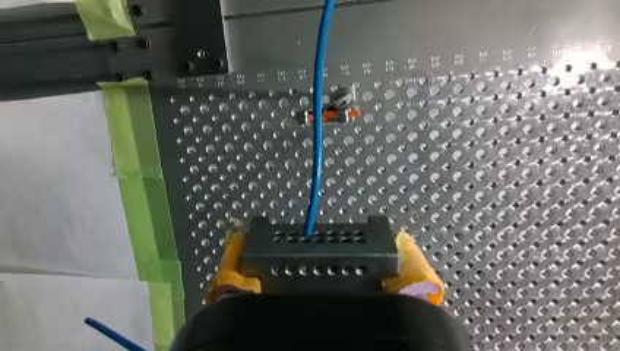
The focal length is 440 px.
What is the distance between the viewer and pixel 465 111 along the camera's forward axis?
399 mm

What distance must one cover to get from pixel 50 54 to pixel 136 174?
0.484 feet

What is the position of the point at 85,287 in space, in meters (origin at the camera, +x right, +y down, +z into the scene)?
(-0.262, 0.115, 0.513)

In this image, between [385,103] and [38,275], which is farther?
[38,275]

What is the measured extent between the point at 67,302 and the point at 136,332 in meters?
0.091

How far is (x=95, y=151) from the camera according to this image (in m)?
0.463

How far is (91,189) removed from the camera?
0.476 meters

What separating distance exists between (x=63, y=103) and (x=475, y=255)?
0.444 meters

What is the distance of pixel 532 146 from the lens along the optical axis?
15.70 inches

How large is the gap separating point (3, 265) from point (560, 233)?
0.618m

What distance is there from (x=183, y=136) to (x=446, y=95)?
0.844 feet

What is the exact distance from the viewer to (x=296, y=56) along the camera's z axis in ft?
1.339

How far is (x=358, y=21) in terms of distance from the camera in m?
0.392

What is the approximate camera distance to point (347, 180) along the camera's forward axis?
432mm

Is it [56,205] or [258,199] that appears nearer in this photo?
[258,199]

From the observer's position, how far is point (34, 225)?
50.4 centimetres

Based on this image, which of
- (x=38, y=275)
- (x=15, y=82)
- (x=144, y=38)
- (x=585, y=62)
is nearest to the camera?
(x=585, y=62)

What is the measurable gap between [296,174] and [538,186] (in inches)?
8.94

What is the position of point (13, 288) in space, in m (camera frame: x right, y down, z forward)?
(-0.357, 0.121, 0.529)

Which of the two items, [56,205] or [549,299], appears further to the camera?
[56,205]

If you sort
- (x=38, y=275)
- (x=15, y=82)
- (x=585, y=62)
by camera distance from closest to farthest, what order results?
(x=585, y=62), (x=15, y=82), (x=38, y=275)

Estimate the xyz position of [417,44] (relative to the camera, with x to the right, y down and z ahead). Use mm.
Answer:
(93, -127, 391)

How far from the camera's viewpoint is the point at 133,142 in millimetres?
454
